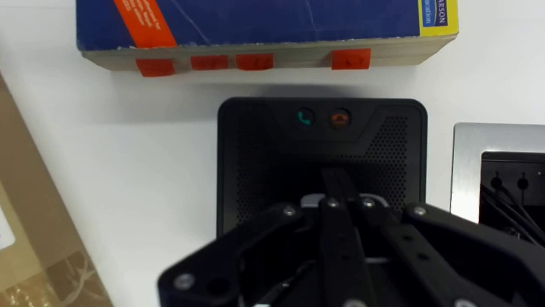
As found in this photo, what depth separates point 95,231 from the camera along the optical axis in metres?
0.254

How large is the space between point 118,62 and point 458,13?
10.23 inches

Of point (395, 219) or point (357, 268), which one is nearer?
point (357, 268)

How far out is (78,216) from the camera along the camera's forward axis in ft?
0.832

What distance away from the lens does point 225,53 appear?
0.211m

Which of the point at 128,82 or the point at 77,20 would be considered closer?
the point at 77,20

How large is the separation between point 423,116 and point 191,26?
153mm

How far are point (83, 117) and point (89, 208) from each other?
73mm

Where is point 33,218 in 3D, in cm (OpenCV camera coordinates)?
(-16.8, 4.5, 21.8)

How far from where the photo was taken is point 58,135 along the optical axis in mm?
250

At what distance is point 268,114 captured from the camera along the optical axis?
17.8cm

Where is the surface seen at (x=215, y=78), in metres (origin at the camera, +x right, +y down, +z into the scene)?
(-0.047, -0.060, 0.248)

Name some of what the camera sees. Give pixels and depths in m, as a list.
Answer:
- book (255, 23): 0.202 m
- box (268, 128): 0.178 m

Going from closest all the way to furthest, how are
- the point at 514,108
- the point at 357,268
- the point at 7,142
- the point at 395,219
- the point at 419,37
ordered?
the point at 357,268
the point at 395,219
the point at 419,37
the point at 7,142
the point at 514,108

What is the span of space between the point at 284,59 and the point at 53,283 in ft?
0.723

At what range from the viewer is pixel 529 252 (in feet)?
0.318

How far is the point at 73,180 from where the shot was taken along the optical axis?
252 millimetres

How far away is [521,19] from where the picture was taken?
0.799 feet
